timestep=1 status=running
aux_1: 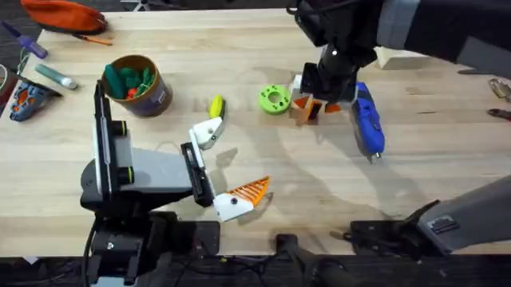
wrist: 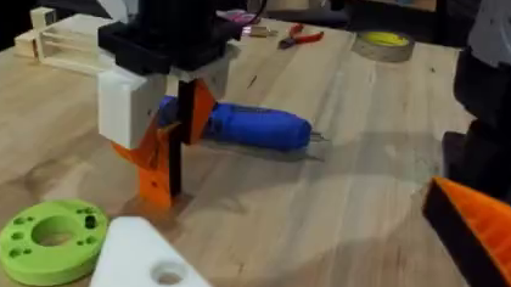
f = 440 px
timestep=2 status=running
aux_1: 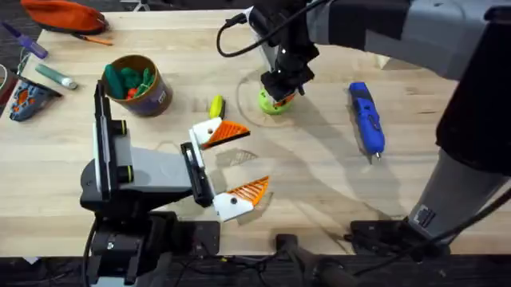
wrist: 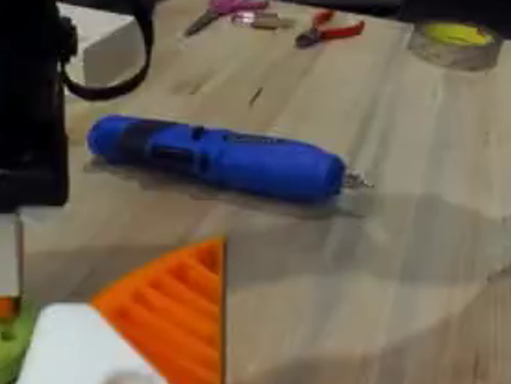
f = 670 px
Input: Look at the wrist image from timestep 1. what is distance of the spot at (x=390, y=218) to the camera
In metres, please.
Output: 0.443
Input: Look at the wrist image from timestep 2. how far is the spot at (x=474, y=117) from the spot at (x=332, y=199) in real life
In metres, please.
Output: 0.242
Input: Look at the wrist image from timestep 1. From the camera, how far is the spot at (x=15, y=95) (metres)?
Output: 0.594
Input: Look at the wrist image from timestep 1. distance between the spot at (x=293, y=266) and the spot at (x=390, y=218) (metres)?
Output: 0.125
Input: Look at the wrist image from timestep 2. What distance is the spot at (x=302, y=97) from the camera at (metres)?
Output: 0.709
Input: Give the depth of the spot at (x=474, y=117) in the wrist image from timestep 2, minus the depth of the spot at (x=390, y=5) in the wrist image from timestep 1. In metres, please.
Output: -1.595
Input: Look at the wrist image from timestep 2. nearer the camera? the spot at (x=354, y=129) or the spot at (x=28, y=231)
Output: spot at (x=28, y=231)
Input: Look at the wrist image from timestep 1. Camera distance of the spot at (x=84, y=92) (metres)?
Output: 0.618
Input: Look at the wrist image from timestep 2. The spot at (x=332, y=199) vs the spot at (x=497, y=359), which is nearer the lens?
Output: spot at (x=497, y=359)
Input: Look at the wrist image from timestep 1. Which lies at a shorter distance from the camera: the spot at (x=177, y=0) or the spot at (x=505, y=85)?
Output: spot at (x=177, y=0)
